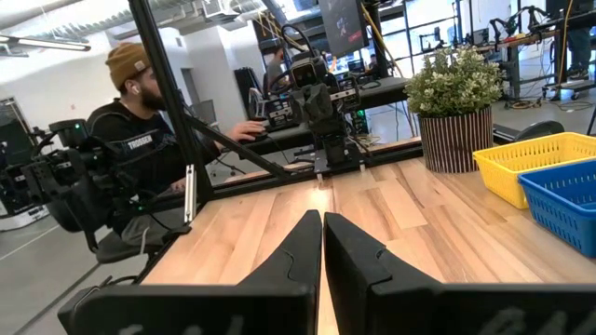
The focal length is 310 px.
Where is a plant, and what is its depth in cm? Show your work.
Pixel: (453, 88)
Edges: (451, 49), (454, 116)
Apparent span = sqrt((454 - 451)^2 + (116 - 49)^2) = 67 px
Real span ≈ 12.6 cm
Depth = focal length * real span / apparent span = 310 * 12.6 / 67 = 58.3 cm
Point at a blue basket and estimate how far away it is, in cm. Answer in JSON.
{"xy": [555, 208], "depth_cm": 34.0}
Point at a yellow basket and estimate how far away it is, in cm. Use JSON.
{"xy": [512, 159], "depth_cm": 50.2}
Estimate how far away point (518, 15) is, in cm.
343.4
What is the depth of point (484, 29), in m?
3.615
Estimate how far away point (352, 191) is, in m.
0.636
